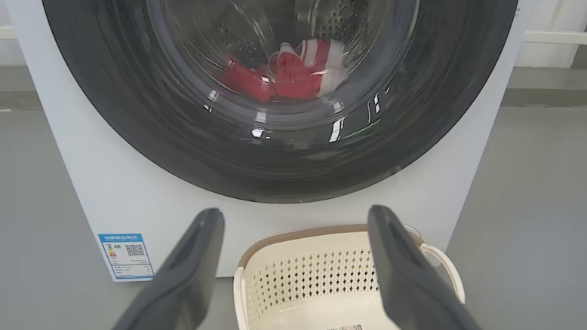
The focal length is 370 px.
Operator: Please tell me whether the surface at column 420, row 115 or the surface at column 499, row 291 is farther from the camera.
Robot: The surface at column 499, row 291
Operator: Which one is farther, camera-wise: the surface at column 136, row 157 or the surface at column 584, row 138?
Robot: The surface at column 584, row 138
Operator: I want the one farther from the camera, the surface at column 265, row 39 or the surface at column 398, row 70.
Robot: The surface at column 265, row 39
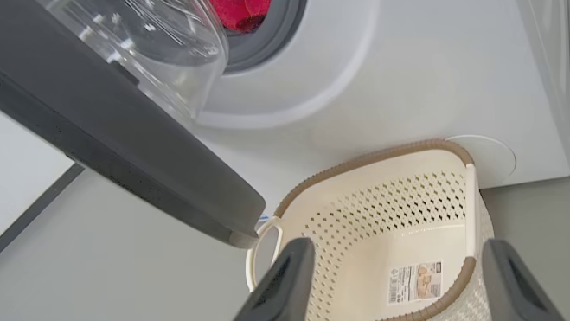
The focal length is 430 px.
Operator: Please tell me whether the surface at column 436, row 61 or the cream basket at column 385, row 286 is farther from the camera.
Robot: The cream basket at column 385, row 286
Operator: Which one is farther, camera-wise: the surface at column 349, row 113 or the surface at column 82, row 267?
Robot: The surface at column 82, row 267
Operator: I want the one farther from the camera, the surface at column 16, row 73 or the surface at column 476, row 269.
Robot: The surface at column 476, row 269
